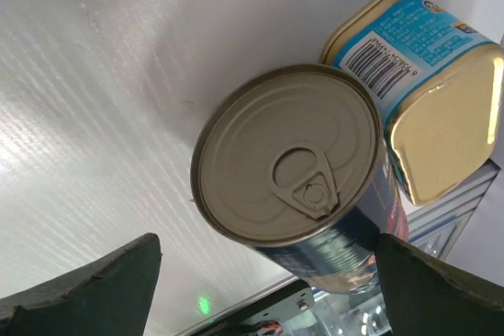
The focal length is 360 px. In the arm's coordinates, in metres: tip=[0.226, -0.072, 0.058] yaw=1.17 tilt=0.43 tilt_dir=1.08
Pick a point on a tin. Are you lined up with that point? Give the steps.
Tin: pixel (294, 180)
Spot straight below the gripper: (267, 239)
Error right in the picture ≈ 0.011 m
Error up in the picture ≈ 0.031 m
Picture right, in the arm's axes = (cos(yaw), sin(yaw)) = (cos(1.17), sin(1.17)) = (0.390, 0.921)
Picture up, in the arm's axes = (-sin(yaw), cos(yaw)) = (-0.921, 0.390)
Move = error right × picture right + error up × picture up = 0.011 × (0.390, 0.921) + 0.031 × (-0.921, 0.390) = (-0.024, 0.022) m
New position = tip + move = (0.226, -0.072) + (-0.024, 0.022) = (0.202, -0.050) m
Length of the move = √((-0.024)² + 0.022²) = 0.033 m
Lined up (within 0.02 m)? 0.033 ≥ 0.02, so no
